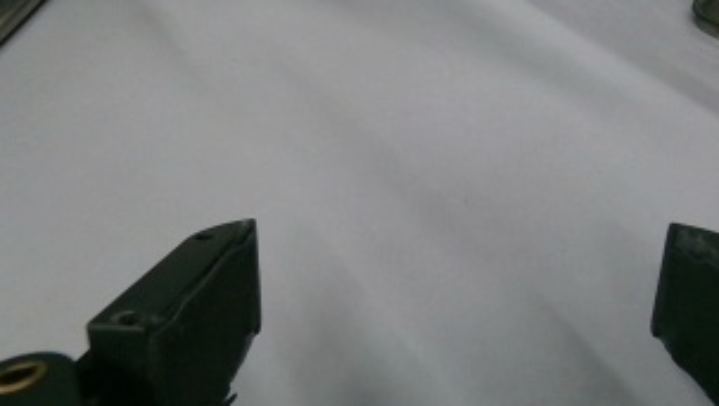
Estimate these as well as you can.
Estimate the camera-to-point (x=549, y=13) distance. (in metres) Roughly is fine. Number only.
0.18
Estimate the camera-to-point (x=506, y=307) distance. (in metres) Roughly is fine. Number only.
0.12
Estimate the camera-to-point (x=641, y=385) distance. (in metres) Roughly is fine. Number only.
0.10
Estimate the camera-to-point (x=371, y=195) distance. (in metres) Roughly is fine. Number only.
0.15
